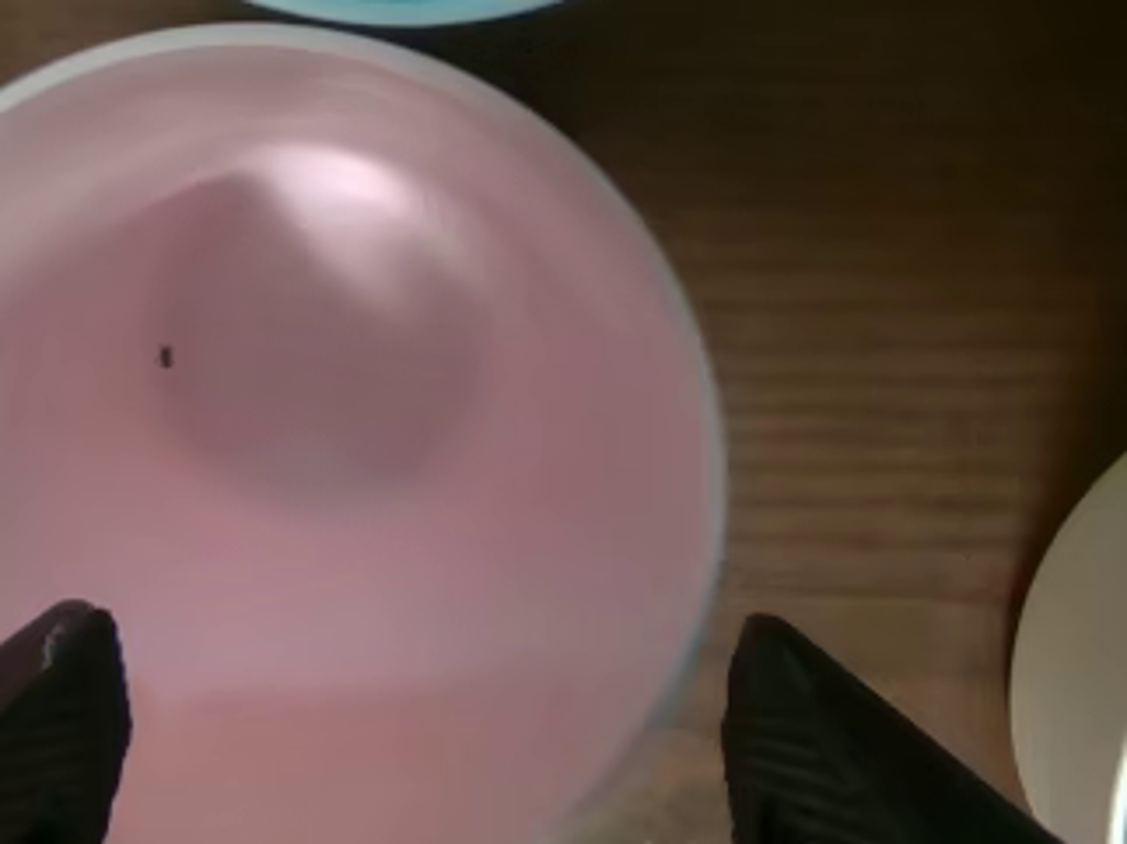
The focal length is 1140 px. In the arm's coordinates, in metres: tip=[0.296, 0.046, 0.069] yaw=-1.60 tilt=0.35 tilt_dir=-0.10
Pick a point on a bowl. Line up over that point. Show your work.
Bowl: pixel (246, 376)
Spot straight below the gripper: (397, 490)
Offset right in the picture ~ -0.022 m
Offset up in the picture ~ 0.016 m
Picture right, in the arm's axes = (cos(yaw), sin(yaw)) = (cos(-1.60), sin(-1.60)) = (-0.029, -1.000)
Picture up, in the arm's axes = (-sin(yaw), cos(yaw)) = (1.000, -0.029)
Move = offset right * picture right + offset up * picture up = -0.022 * (-0.029, -1.000) + 0.016 * (1.000, -0.029) = (0.017, 0.022) m
New position = tip + move = (0.296, 0.046) + (0.017, 0.022) = (0.313, 0.068) m
Distance to move = sqrt(0.017**2 + 0.022**2) = 0.028 m
Lined up before moving (within 0.02 m)? 0.028 >= 0.02, so no
